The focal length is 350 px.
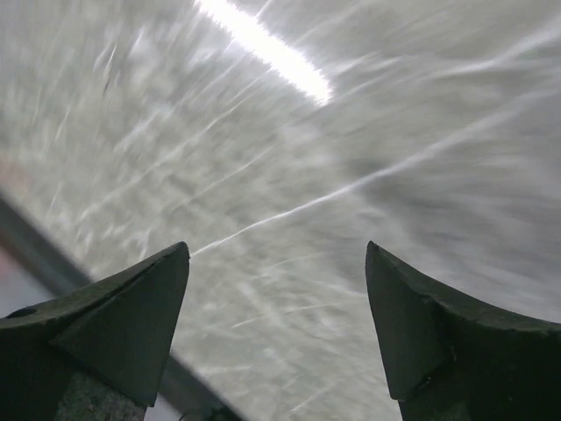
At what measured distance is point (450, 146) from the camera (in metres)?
0.166

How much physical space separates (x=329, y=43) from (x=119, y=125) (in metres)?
0.177

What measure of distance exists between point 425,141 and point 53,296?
507 millimetres

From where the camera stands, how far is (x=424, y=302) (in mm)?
85

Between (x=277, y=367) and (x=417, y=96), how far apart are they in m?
0.257

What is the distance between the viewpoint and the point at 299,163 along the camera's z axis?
0.681 feet

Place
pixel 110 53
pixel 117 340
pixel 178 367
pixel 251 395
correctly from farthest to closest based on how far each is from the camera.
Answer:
1. pixel 178 367
2. pixel 251 395
3. pixel 110 53
4. pixel 117 340

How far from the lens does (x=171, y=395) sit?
1.447ft

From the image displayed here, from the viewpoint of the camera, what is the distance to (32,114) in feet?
1.012

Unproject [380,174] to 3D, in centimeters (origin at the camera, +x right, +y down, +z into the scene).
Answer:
(5.1, -1.8, 18.8)

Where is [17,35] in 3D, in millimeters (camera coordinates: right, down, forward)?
(-213, -137, 270)

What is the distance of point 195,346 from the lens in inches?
14.26

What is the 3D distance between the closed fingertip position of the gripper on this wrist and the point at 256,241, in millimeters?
105

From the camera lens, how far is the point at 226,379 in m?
0.364

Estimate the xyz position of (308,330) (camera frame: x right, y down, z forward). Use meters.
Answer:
(0.016, 0.096, 0.272)

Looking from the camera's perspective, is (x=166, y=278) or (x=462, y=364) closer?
(x=462, y=364)

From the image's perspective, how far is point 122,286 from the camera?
9.6 centimetres

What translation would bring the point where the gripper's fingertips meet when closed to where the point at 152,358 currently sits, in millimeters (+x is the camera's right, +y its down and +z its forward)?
(-38, 30, -38)

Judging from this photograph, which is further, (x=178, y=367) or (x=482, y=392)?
(x=178, y=367)

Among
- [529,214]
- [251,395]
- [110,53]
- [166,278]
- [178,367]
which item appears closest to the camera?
[166,278]

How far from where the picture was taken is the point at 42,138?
31.8 centimetres

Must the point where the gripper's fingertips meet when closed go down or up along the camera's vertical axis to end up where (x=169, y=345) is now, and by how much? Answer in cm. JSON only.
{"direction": "down", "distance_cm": 3.2}

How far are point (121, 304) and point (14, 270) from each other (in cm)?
53.3

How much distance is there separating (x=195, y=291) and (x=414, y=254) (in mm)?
203

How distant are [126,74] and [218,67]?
0.260 feet

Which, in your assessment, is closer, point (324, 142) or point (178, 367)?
point (324, 142)

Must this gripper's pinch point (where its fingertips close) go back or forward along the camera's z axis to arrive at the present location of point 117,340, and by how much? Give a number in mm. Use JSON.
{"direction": "back", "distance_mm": 61}
